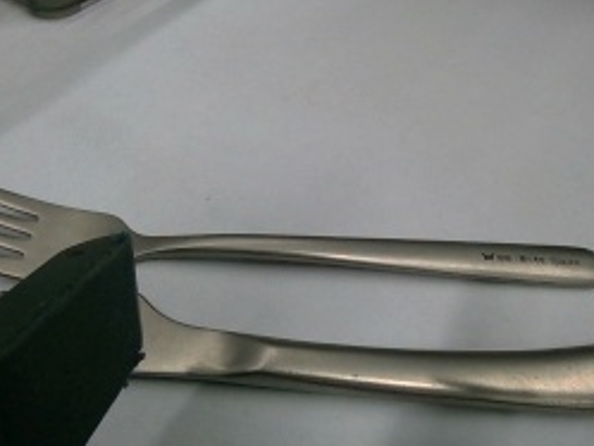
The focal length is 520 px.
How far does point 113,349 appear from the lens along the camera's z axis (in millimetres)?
80

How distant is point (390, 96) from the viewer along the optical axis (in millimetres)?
188

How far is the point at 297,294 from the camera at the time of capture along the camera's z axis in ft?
0.444

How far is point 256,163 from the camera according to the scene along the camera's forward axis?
0.163 meters

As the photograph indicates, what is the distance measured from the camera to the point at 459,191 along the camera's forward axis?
0.534 feet

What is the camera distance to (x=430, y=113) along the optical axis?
0.184 meters

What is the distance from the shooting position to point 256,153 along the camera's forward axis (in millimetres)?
165

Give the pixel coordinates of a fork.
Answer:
(297, 251)

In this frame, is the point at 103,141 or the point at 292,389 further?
the point at 103,141

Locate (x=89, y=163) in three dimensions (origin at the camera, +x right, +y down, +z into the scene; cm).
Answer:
(-6.2, -1.8, 15.8)

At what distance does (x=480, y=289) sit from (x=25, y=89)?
0.514 ft

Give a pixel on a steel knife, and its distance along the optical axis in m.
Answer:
(356, 366), 0.121 m

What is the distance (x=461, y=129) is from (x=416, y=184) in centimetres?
3.4

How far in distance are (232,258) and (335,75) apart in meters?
0.089

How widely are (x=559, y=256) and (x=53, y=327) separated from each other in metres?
0.135

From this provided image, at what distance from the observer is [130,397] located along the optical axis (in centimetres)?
11.7

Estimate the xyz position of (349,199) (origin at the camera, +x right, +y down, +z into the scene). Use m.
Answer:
(0.016, -0.007, 0.157)

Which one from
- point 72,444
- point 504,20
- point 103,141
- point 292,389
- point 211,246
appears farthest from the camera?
point 504,20

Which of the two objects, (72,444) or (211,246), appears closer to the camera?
(72,444)
